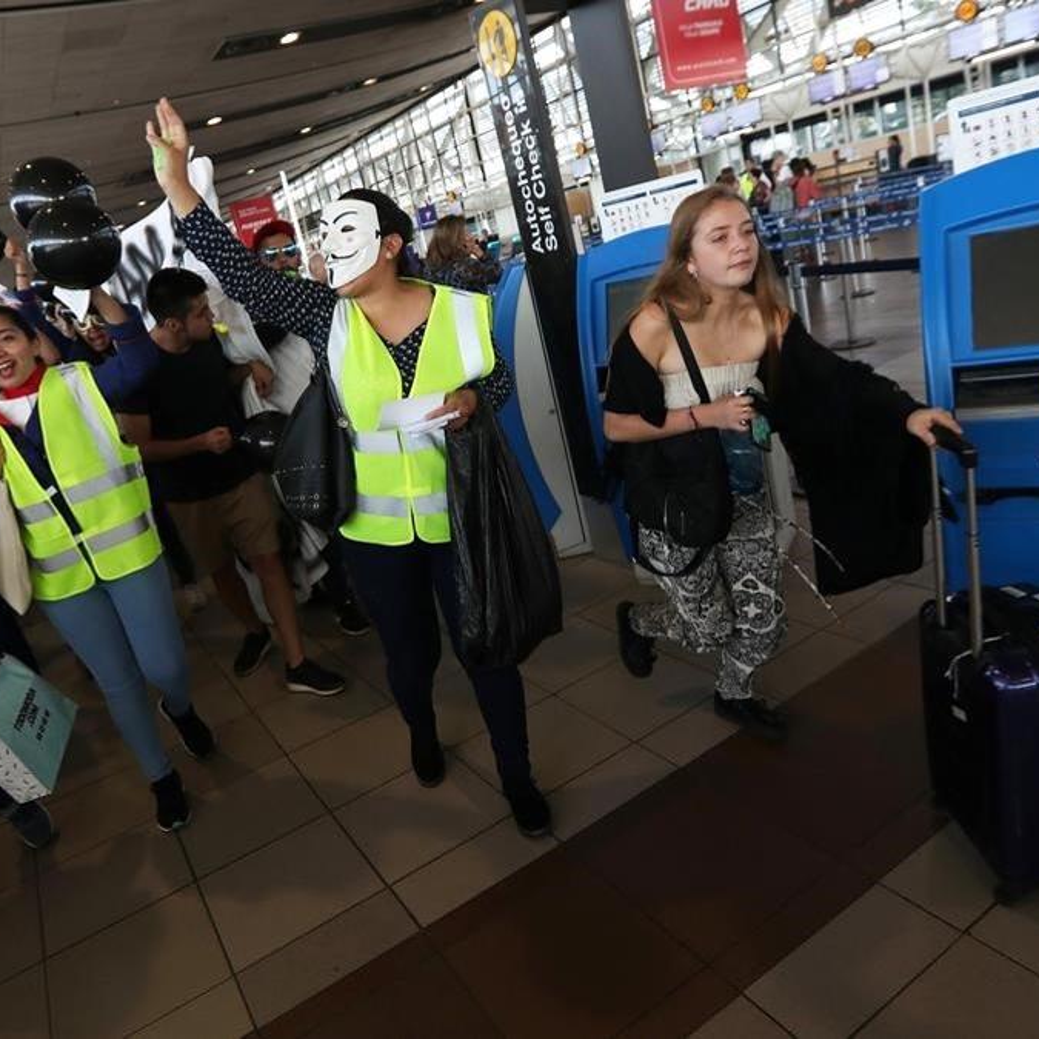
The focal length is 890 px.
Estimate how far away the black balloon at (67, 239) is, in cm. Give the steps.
Opposite edges: (26, 245), (121, 244)
Physical size ≈ 24.4 cm
Apparent size = √((121 - 26)² + (245 - 244)²) = 95 px
Depth = focal length · physical size / apparent size = 890 · 24.4 / 95 = 228.6 cm
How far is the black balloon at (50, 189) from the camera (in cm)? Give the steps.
Opposite edges: (8, 204), (87, 176)
Physical size ≈ 26.7 cm
Apparent size = √((87 - 8)² + (204 - 176)²) = 84 px
Depth = focal length · physical size / apparent size = 890 · 26.7 / 84 = 282.9 cm
